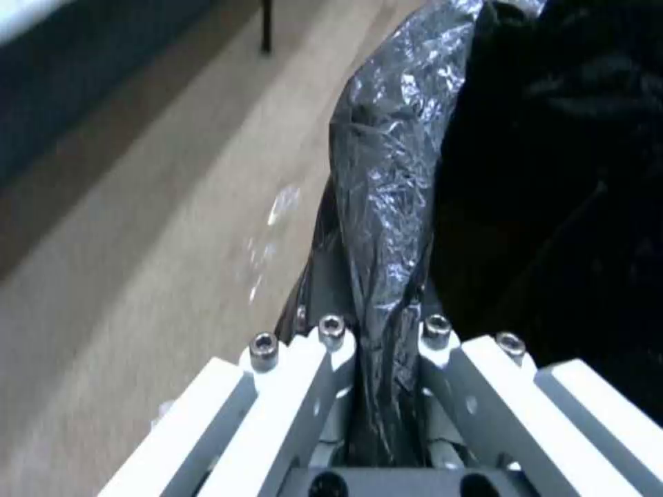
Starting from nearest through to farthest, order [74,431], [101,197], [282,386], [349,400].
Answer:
[282,386]
[349,400]
[74,431]
[101,197]

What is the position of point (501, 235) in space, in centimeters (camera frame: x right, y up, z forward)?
(11.0, 0.6, 21.9)

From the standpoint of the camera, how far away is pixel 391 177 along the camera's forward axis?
112 mm

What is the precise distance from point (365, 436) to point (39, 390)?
508mm

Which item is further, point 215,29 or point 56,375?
point 215,29

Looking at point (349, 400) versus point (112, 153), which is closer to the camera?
point (349, 400)

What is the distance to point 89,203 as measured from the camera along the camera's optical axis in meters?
0.563

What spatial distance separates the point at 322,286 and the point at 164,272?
485mm

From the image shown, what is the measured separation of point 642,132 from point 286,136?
0.636m

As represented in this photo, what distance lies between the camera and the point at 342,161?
4.66 inches

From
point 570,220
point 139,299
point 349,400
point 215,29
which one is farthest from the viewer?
point 215,29

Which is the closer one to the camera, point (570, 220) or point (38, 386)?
point (570, 220)

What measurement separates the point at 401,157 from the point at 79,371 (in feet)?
1.654

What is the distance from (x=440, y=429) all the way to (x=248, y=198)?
0.575m

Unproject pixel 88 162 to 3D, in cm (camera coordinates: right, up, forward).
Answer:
(-44.0, 11.6, 60.3)

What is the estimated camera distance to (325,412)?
9.0 cm

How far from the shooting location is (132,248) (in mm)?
535

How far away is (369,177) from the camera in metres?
0.112

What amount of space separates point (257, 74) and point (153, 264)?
1.511ft

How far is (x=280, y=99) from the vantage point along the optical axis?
793 mm

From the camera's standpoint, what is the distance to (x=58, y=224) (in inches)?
20.99

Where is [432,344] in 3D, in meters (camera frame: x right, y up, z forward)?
(0.028, -0.020, 0.095)

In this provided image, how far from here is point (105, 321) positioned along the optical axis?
0.476 meters
